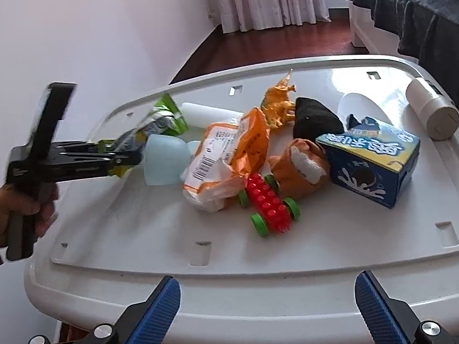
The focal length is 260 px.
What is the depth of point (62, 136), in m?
0.54
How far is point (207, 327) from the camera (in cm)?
18.2
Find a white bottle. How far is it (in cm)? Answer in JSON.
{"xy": [431, 107], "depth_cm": 23.0}
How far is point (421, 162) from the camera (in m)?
0.24
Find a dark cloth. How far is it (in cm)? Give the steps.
Location: (317, 116)
Opposite edges: (294, 118), (342, 122)
Size in the image = √((342 − 294)² + (122 − 118)²) = 48 px
Physical size ≈ 4.9 cm
Depth = focal length × physical size ÷ size in the image = 260 × 4.9 ÷ 48 = 26.5 cm
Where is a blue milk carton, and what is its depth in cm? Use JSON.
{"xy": [371, 167], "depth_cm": 20.0}
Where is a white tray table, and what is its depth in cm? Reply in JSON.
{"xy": [308, 254], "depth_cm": 20.9}
